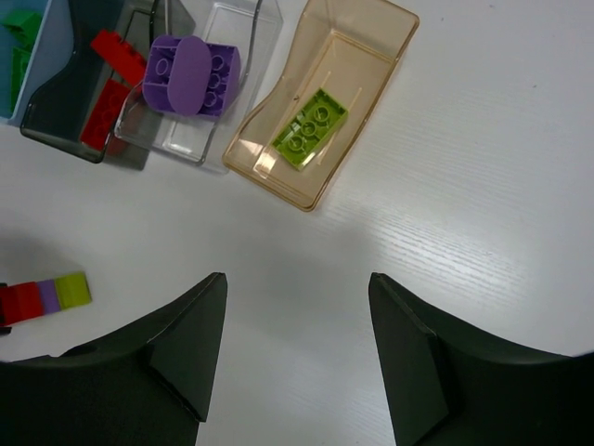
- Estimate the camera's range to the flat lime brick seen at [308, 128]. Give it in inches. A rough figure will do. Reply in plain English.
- Looks like 12 inches.
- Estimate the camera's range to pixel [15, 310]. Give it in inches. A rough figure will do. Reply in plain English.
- Looks like 12 inches.
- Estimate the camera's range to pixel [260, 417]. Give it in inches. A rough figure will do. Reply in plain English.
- Looks like 13 inches.
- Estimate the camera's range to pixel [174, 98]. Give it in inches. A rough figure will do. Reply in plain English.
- Looks like 11 inches.
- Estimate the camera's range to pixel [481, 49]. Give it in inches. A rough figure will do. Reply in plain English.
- Looks like 12 inches.
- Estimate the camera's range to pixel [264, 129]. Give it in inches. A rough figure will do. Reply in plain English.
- Looks like 12 inches.
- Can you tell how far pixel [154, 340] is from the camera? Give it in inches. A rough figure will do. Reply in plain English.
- It's 3 inches away.
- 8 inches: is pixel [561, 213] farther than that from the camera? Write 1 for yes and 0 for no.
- 1
